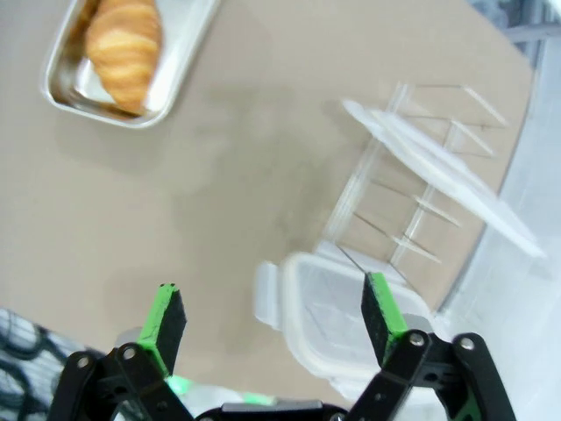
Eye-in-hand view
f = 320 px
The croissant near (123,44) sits 21.7 cm from the camera.
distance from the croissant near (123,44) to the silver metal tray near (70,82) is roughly 8.3 cm
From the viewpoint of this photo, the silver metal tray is 24.8 cm away.
